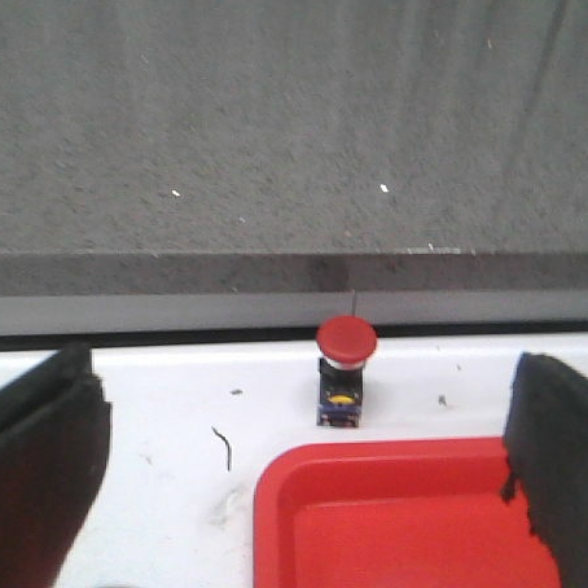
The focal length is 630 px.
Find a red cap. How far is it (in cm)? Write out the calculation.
Pixel: (346, 338)
Endpoints: (316, 340), (376, 340)
Span in the image = 376 − 316 = 60 px
Real span ≈ 3.8 cm
Distance from the camera = focal length × real span ÷ span in the image = 630 × 3.8 ÷ 60 = 39.9 cm
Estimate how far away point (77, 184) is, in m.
0.48
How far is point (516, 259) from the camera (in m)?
0.45
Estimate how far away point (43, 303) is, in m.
0.46
